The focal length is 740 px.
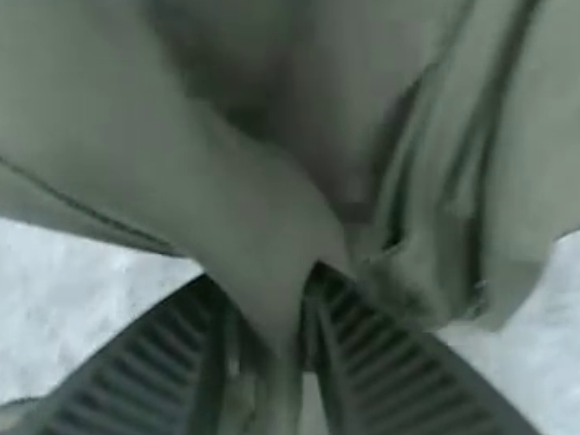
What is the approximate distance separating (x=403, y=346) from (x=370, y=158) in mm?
103

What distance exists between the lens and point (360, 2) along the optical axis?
188 mm

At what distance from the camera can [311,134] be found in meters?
0.20

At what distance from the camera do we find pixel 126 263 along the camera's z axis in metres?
0.24

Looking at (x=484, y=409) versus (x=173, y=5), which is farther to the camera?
(x=173, y=5)

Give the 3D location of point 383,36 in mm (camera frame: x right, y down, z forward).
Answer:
(25, -47, 191)

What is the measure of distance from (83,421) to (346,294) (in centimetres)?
4.8

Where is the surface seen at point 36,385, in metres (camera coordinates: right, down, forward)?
(-0.085, 0.056, 0.258)

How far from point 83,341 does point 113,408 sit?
6.36 inches

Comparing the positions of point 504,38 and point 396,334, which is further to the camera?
point 504,38

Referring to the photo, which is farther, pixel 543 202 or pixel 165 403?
pixel 543 202

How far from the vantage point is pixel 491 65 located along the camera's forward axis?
19.0cm

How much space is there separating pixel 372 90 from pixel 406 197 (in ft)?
0.10

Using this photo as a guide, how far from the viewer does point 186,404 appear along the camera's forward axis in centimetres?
9.9

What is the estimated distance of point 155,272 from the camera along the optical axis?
0.24 metres

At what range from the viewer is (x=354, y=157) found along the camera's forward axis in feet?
0.67

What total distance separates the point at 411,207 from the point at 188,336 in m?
0.11

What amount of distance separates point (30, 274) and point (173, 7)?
0.10 meters

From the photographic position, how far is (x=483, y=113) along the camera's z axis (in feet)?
0.64

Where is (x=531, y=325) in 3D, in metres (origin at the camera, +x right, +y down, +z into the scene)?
(0.076, 0.034, 0.237)

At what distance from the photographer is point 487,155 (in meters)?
0.20
